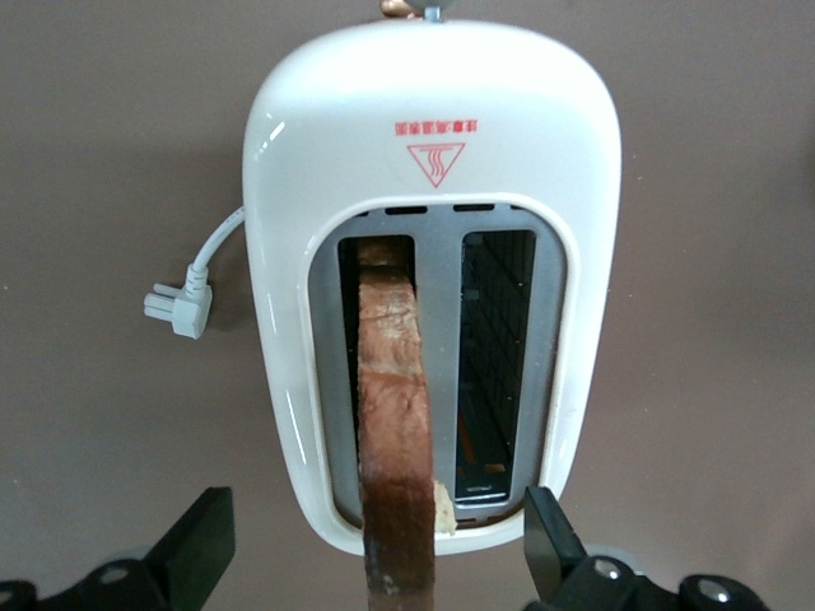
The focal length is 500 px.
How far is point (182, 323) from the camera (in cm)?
31.7
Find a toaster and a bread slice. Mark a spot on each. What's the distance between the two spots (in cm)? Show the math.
Toaster: at (433, 115), depth ≈ 14.2 cm
Bread slice: at (391, 433), depth ≈ 12.5 cm
Offset across the image ≈ 8.8 cm
Depth offset = 14.2 − 12.5 = 1.7 cm
Distance = √(offset across the image² + depth offset²) = √(8.8² + 1.7²) = 9.0 cm
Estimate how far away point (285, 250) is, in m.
0.156
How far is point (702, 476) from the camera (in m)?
0.465
